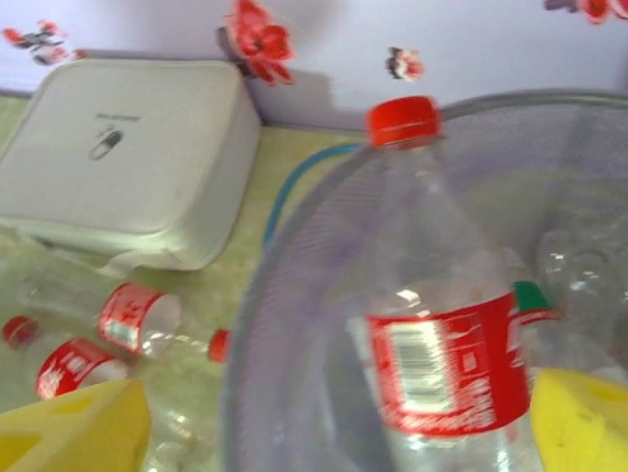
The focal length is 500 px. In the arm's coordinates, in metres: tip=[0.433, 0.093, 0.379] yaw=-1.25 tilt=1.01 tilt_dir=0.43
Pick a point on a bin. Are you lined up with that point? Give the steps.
Bin: at (288, 280)
Where the gripper would land if it went straight down: (390, 458)
Gap right in the picture ≈ -0.037 m
Gap up in the picture ≈ 0.067 m
Picture right, in the arm's axes = (cos(yaw), sin(yaw)) = (cos(-1.25), sin(-1.25)) = (0.315, -0.949)
Picture up, in the arm's axes = (-sin(yaw), cos(yaw)) = (0.949, 0.315)
Move = gap right × picture right + gap up × picture up = -0.037 × (0.315, -0.949) + 0.067 × (0.949, 0.315) = (0.052, 0.056) m
Target = tip + move = (0.433, 0.093) + (0.052, 0.056) = (0.485, 0.149) m
Distance to move = √(0.052² + 0.056²) = 0.076 m
Lined up (within 0.02 m)? 0.076 ≥ 0.02, so no
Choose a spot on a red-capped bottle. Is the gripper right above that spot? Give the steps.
Red-capped bottle: at (440, 343)
Where the gripper would land if it went straight down: (390, 458)
Gap right in the picture ≈ 0.023 m
Gap up in the picture ≈ 0.034 m
Picture right, in the arm's axes = (cos(yaw), sin(yaw)) = (cos(-1.25), sin(-1.25)) = (0.315, -0.949)
Picture up, in the arm's axes = (-sin(yaw), cos(yaw)) = (0.949, 0.315)
Move = gap right × picture right + gap up × picture up = 0.023 × (0.315, -0.949) + 0.034 × (0.949, 0.315) = (0.040, -0.011) m
Target = tip + move = (0.433, 0.093) + (0.040, -0.011) = (0.473, 0.082) m
Distance to move = √(0.040² + (-0.011)²) = 0.041 m
Lined up (within 0.02 m)? 0.041 ≥ 0.02, so no
